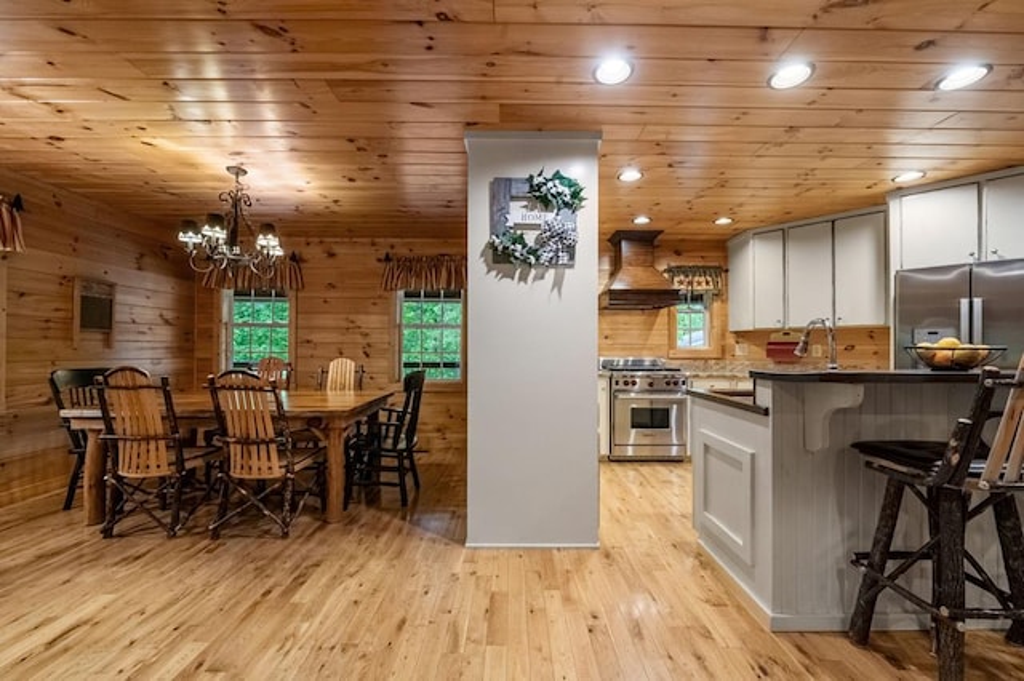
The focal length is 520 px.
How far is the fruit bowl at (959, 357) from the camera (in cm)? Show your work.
Edge pixels: (904, 349), (1007, 349)
Actual size ~ 38.7 cm
Size in pixels = 1007 - 904 = 103 px
Depth = focal length * actual size / size in pixels = 520 * 38.7 / 103 = 195.4 cm
